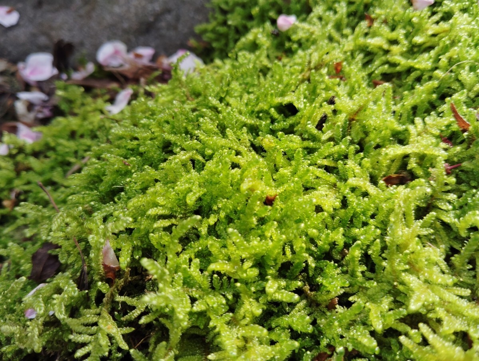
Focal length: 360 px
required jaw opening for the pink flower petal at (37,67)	12 millimeters
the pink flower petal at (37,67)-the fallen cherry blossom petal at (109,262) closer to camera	the fallen cherry blossom petal
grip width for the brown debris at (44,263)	8 millimeters
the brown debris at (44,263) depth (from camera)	98 millimeters
